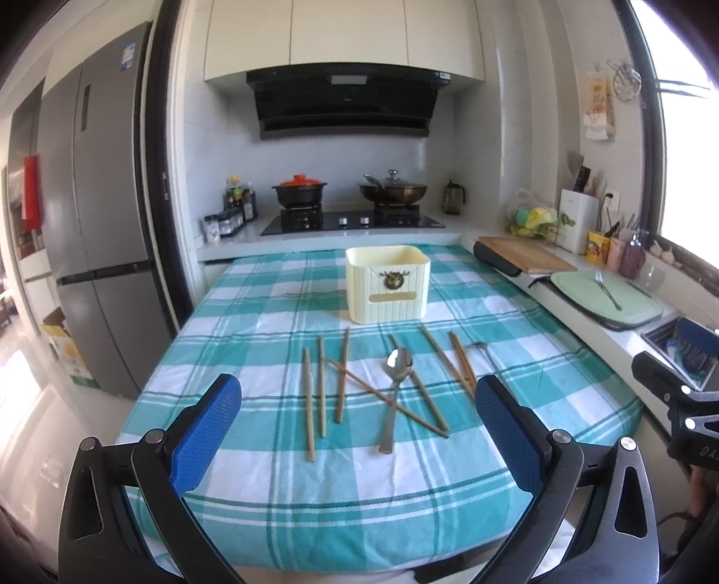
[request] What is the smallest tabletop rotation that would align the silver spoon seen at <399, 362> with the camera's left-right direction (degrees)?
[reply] 83
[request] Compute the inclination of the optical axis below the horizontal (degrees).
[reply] 26
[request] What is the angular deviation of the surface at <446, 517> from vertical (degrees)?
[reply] 90
